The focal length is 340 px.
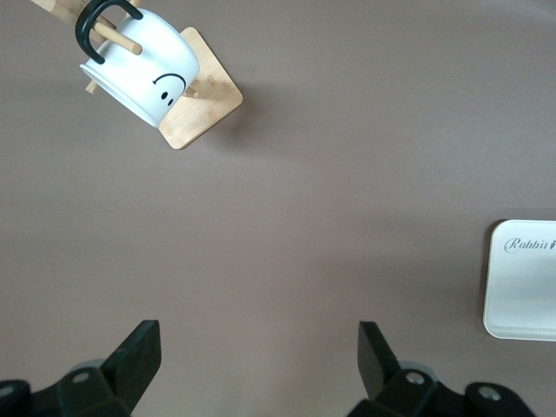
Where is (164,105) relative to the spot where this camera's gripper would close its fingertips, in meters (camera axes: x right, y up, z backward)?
(-0.112, 0.175, -0.189)

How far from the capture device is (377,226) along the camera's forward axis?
61.7 centimetres

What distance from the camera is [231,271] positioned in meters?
0.646

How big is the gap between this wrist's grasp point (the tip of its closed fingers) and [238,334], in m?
0.530

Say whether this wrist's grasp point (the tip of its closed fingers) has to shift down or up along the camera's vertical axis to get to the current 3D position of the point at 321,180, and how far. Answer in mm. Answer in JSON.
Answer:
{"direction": "up", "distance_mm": 120}

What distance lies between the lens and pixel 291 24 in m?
0.589

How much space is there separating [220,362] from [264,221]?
300 millimetres

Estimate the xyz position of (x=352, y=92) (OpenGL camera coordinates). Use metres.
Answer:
(0.126, 0.212, -0.594)

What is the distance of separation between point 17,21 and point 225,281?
0.620 m

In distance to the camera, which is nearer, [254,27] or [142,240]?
[254,27]

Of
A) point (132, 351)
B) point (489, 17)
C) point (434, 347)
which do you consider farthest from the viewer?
point (434, 347)

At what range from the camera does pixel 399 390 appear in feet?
0.322

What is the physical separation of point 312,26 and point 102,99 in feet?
1.342

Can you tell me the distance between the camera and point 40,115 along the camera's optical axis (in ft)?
2.097

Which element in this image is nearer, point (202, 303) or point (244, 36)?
point (244, 36)

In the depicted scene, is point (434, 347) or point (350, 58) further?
point (434, 347)

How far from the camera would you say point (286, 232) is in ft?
2.067

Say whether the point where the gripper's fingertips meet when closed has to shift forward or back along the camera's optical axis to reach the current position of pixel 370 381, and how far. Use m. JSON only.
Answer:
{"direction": "back", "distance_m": 0.035}

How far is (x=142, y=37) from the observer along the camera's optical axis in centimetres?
31.7

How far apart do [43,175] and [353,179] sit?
59.7 centimetres

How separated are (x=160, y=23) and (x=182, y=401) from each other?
68.1 centimetres

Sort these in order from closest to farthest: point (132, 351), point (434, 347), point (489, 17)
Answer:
point (132, 351), point (489, 17), point (434, 347)

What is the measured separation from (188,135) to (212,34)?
186mm

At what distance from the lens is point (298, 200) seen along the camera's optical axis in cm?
62.2

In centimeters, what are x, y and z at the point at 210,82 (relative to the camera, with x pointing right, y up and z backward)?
(-12.5, 23.1, -59.9)

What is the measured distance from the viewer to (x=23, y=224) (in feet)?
2.184

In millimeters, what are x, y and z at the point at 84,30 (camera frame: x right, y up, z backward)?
(-174, 161, -296)
